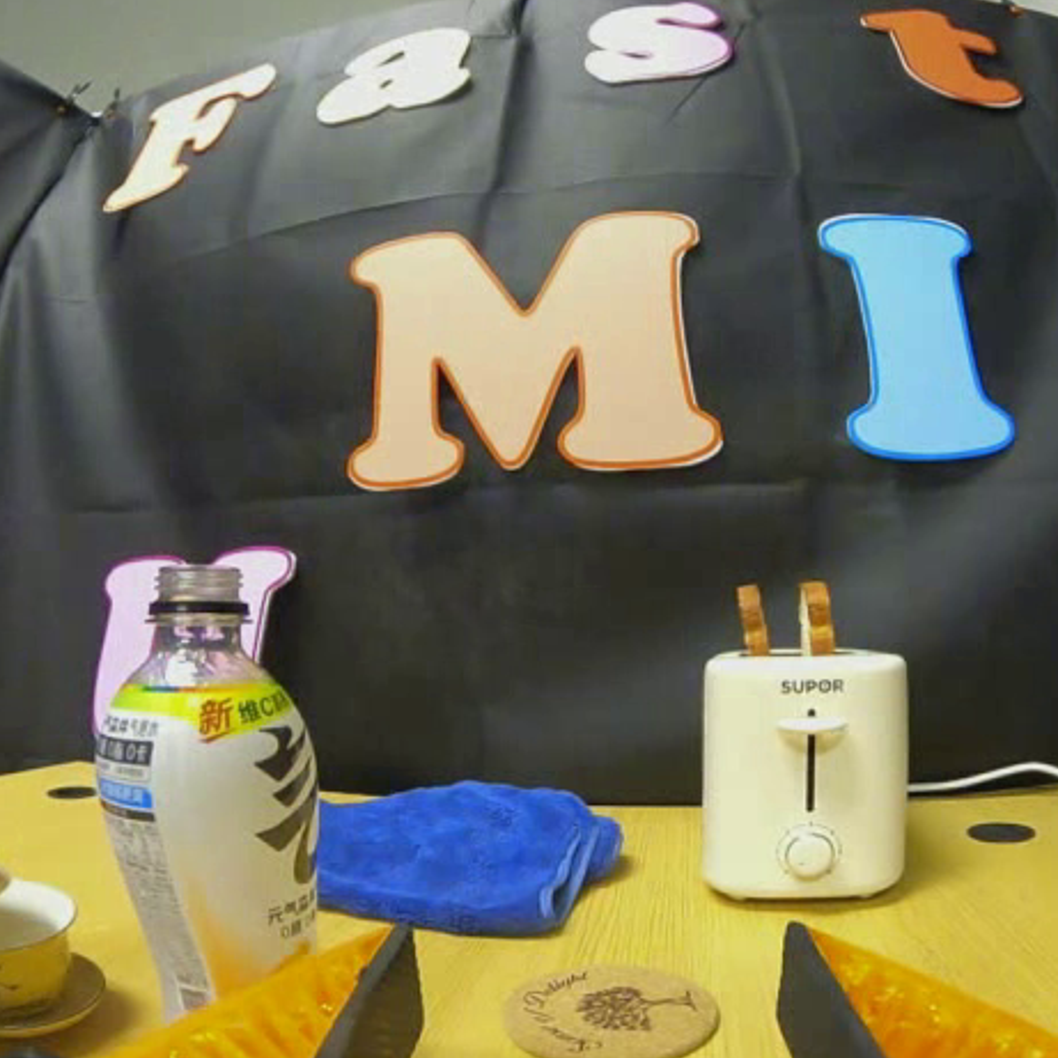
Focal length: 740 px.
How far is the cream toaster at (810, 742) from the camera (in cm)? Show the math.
Physical size ≈ 12.5 cm
Opposite edges: (703, 742), (907, 742)
Size in pixels = 907 - 703 = 204 px
Depth = focal length · physical size / size in pixels = 740 · 12.5 / 204 = 45.3 cm
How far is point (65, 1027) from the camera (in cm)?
21.2
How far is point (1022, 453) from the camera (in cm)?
63.7
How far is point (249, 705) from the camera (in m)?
0.180
